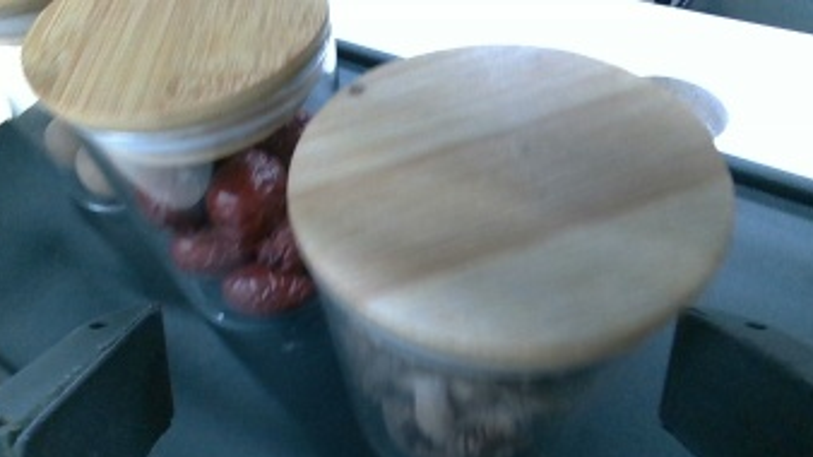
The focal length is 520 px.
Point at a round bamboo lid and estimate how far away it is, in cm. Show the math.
Pixel: (511, 186)
Edge pixels: (289, 185), (730, 229)
Span in the image = sqrt((730 - 289)**2 + (229 - 185)**2) = 443 px
Real span ~ 6.5 cm
Depth = focal length * real span / span in the image = 520 * 6.5 / 443 = 7.6 cm
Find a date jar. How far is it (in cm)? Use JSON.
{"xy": [181, 80], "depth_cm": 10.1}
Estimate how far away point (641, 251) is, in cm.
7.2
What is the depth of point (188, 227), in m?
0.142
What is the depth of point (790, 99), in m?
0.227
